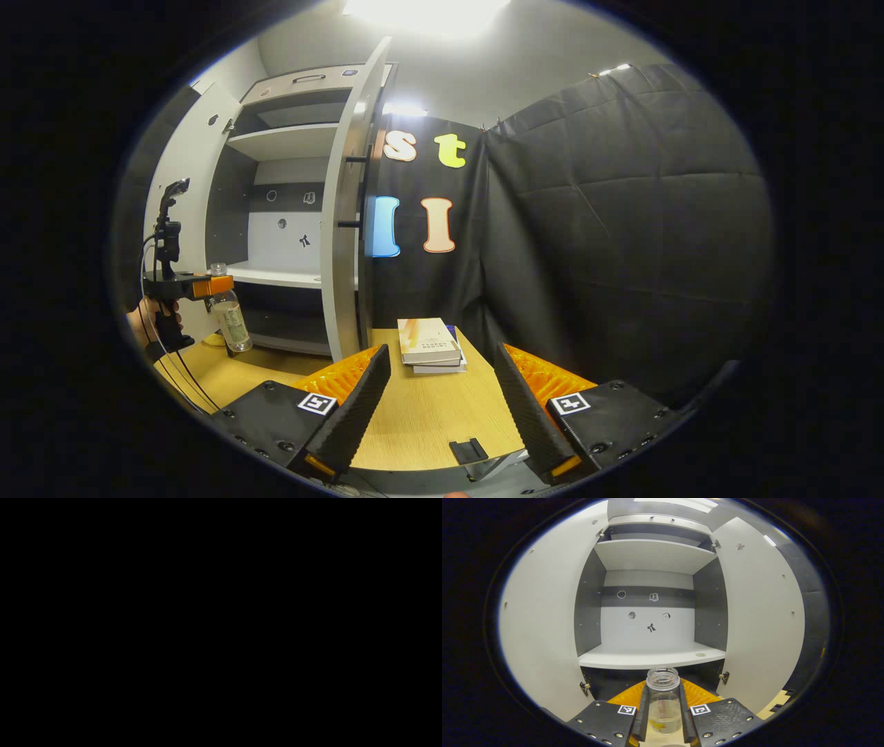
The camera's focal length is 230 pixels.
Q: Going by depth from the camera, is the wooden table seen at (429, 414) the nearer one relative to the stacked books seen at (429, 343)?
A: Yes
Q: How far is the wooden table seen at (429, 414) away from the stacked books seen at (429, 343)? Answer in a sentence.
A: The distance from the wooden table seen at (429, 414) to the stacked books seen at (429, 343) is 26.2 cm.
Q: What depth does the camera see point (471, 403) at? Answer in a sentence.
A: The z-distance from the camera to point (471, 403) is 46.9 cm.
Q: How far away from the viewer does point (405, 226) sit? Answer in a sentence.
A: The z-distance from the camera to point (405, 226) is 99.6 cm.
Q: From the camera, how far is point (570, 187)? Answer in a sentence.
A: From the lens, point (570, 187) is about 71.3 cm away.
